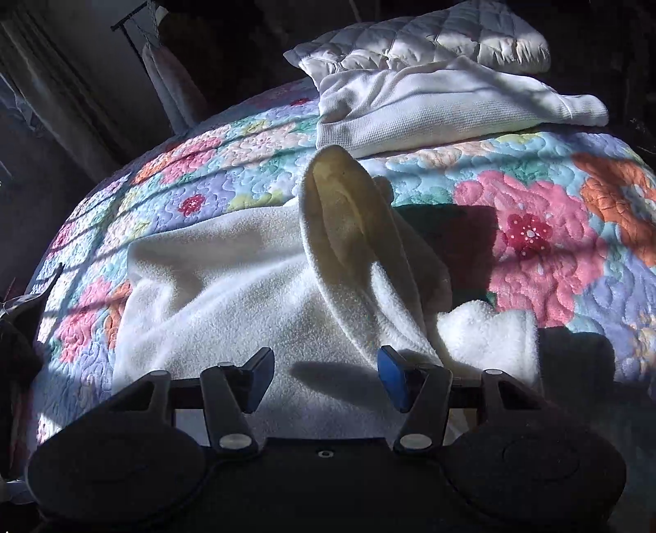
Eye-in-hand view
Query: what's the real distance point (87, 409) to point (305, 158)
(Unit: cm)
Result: 43.5 centimetres
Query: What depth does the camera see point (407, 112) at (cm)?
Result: 30.9 centimetres
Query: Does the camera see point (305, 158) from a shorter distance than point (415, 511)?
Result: no
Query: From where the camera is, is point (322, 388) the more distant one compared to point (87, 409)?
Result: no
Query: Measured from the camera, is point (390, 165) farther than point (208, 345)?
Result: yes
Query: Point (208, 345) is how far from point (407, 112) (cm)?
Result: 32.1 centimetres
